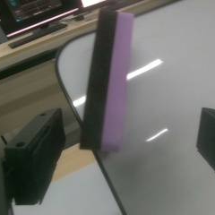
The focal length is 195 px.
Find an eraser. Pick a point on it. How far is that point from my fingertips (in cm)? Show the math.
Where the fingertips would meet: at (128, 120), depth ~ 11.4 cm
Eraser: at (107, 81), depth ~ 14.2 cm
Ahead = object depth - fingertip depth = 14.2 - 11.4 = 2.8 cm
Right of the fingertips ~ -1.3 cm
Down from the fingertips ~ -2.7 cm
Total distance = sqrt(ahead**2 + right**2 + down**2) = sqrt(2.8**2 + (-1.3)**2 + (-2.7)**2) = 4.1 cm
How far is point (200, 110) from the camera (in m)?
0.199
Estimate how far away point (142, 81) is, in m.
0.197
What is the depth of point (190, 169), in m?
0.187
